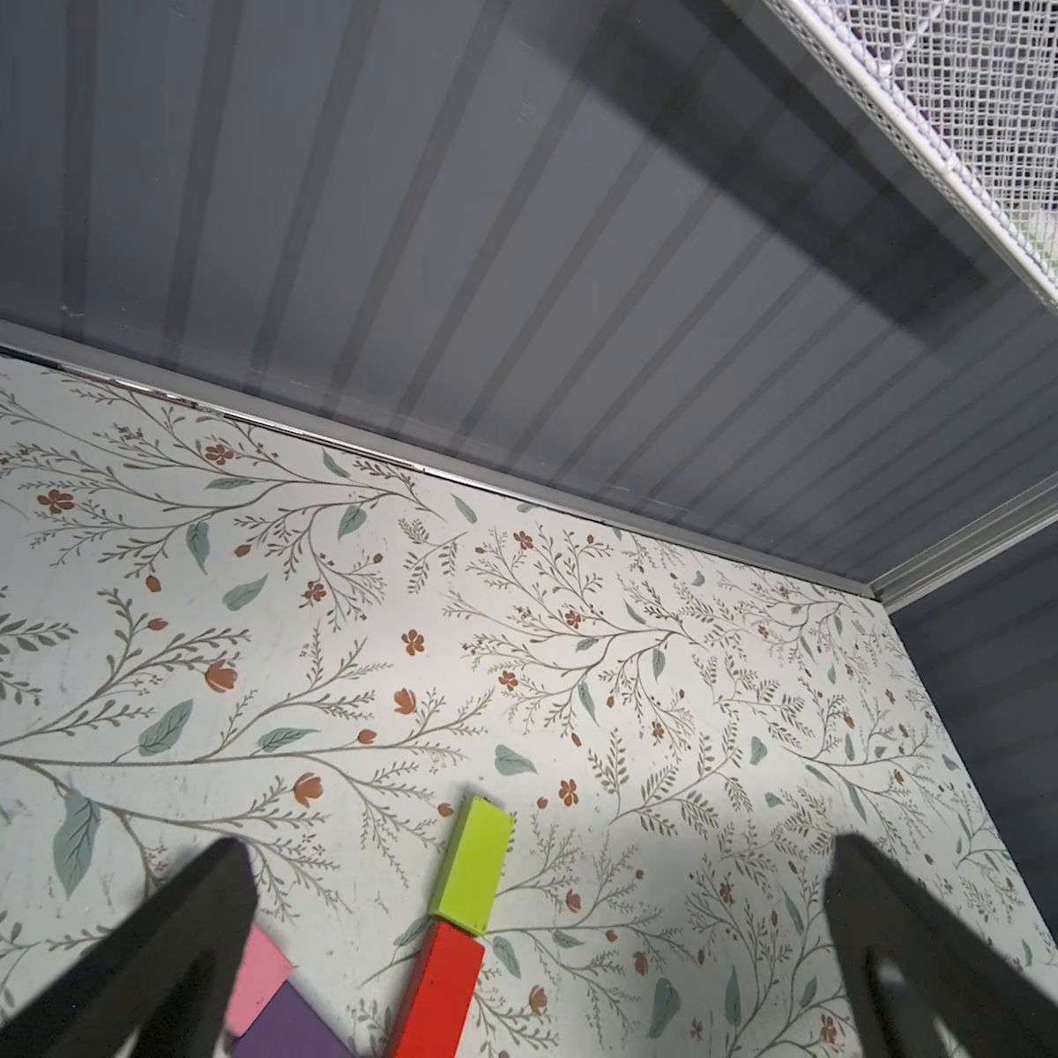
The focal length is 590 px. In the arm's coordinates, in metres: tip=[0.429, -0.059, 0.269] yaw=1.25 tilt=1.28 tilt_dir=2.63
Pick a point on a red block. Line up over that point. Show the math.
Red block: at (450, 957)
Going straight down, the gripper lands at: (226, 1022)
Error right in the image ≈ 0.095 m
Error up in the image ≈ 0.027 m
Image right, in the arm's axes = (cos(yaw), sin(yaw)) = (cos(1.25), sin(1.25)) = (0.315, 0.949)
Image up, in the arm's axes = (-sin(yaw), cos(yaw)) = (-0.949, 0.315)
Move = error right × image right + error up × image up = 0.095 × (0.315, 0.949) + 0.027 × (-0.949, 0.315) = (0.004, 0.099) m
New position = tip + move = (0.429, -0.059) + (0.004, 0.099) = (0.433, 0.040) m
Distance to move = √(0.004² + 0.099²) = 0.099 m
Lined up to begin with (within 0.02 m)? 0.099 ≥ 0.02, so no
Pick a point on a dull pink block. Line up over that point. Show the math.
Dull pink block: at (263, 975)
Going straight down, the gripper lands at: (226, 1022)
Error right in the image ≈ 0.008 m
Error up in the image ≈ 0.014 m
Image right, in the arm's axes = (cos(yaw), sin(yaw)) = (cos(1.25), sin(1.25)) = (0.315, 0.949)
Image up, in the arm's axes = (-sin(yaw), cos(yaw)) = (-0.949, 0.315)
Move = error right × image right + error up × image up = 0.008 × (0.315, 0.949) + 0.014 × (-0.949, 0.315) = (-0.011, 0.012) m
New position = tip + move = (0.429, -0.059) + (-0.011, 0.012) = (0.418, -0.047) m
Distance to move = √((-0.011)² + 0.012²) = 0.016 m
Lined up to begin with (within 0.02 m)? 0.016 < 0.02, so yes
